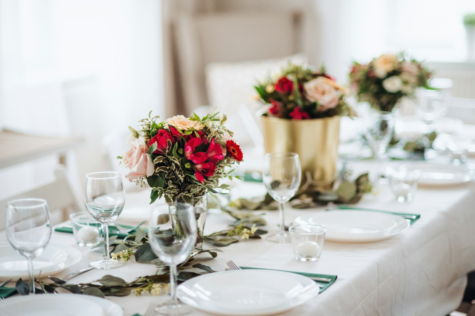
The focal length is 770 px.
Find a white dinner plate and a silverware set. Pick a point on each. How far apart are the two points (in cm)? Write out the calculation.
White dinner plate: pixel (356, 225), depth ≈ 166.2 cm
Silverware set: pixel (312, 278), depth ≈ 136.8 cm
Gap in the image plane ≈ 14.1 cm
Depth gap = 166.2 − 136.8 = 29.4 cm
Distance = √(gap in the image plane² + depth gap²) = √(14.1² + 29.4²) = 32.6 cm
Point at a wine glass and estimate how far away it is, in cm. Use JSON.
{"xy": [173, 246], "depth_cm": 123.0}
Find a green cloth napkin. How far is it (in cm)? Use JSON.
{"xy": [305, 275], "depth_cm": 138.2}
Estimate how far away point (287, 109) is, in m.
1.90
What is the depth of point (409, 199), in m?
1.85
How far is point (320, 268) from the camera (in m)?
1.43
